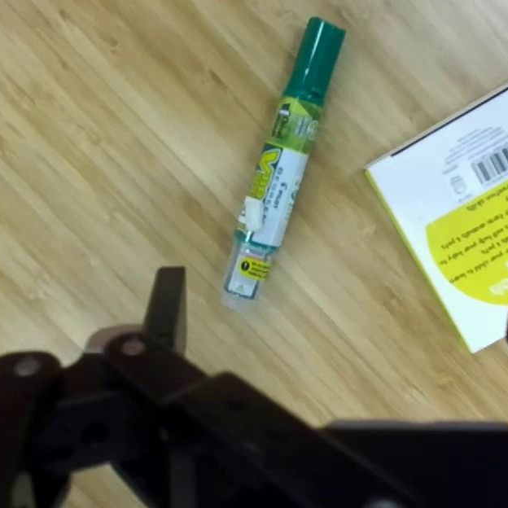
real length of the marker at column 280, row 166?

12.7 centimetres

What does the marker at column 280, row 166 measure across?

2.0 centimetres

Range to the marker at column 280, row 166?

26.0 centimetres

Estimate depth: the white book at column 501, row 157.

26.5 centimetres

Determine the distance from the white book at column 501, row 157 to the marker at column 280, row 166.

9.9 centimetres

